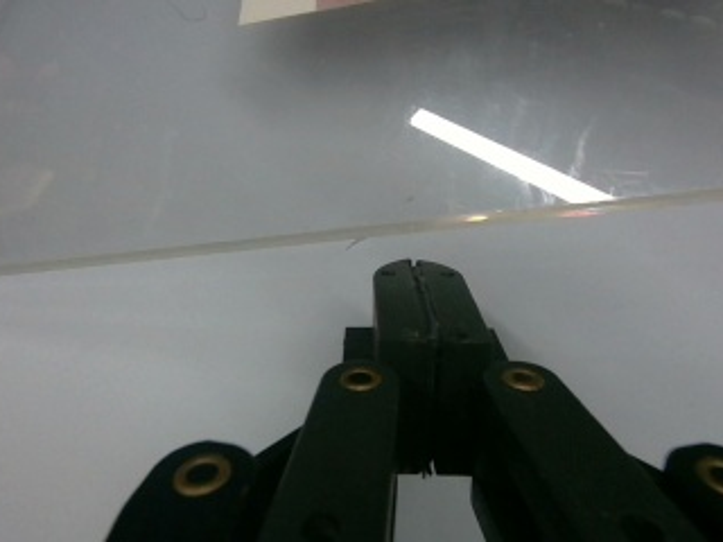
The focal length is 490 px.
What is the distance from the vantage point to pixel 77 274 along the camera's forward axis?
13.3 centimetres

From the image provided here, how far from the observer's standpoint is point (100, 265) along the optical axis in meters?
0.13

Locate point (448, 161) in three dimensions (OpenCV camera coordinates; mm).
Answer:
(26, -32, 144)

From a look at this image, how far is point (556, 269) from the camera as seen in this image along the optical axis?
12.8cm

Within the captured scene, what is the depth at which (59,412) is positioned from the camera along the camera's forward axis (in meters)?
0.12

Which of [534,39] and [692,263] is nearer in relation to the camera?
[692,263]

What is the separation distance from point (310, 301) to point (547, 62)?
0.11 meters

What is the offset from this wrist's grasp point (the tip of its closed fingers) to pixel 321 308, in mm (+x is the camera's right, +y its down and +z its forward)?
(-21, 3, 13)

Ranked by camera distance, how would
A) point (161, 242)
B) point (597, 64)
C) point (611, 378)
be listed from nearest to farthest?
point (611, 378)
point (161, 242)
point (597, 64)

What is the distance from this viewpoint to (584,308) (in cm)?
12.3

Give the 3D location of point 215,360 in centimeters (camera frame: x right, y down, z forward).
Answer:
(-3.6, 2.2, 12.1)

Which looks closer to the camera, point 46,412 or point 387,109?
point 46,412

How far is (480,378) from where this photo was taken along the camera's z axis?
0.07 m

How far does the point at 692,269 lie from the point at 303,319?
0.337 feet

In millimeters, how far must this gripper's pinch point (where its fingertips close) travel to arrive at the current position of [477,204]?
42

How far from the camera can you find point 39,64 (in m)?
0.17

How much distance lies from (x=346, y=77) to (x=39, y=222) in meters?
0.10

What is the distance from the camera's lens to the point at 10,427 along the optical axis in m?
0.12

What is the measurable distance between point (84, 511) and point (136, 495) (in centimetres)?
7.1

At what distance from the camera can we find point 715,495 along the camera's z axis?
0.05 meters

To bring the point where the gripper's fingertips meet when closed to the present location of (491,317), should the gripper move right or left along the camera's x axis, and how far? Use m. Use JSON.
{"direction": "right", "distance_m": 0.021}

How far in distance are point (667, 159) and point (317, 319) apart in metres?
0.11

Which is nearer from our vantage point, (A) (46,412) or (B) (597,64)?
(A) (46,412)

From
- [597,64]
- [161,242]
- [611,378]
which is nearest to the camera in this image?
[611,378]

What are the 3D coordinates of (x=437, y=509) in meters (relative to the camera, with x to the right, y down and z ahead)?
(0.016, 0.051, 0.104)

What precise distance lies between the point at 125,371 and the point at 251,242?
0.147ft

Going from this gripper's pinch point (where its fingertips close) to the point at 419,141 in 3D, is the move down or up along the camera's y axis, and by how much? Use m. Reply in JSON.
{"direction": "up", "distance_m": 0.046}
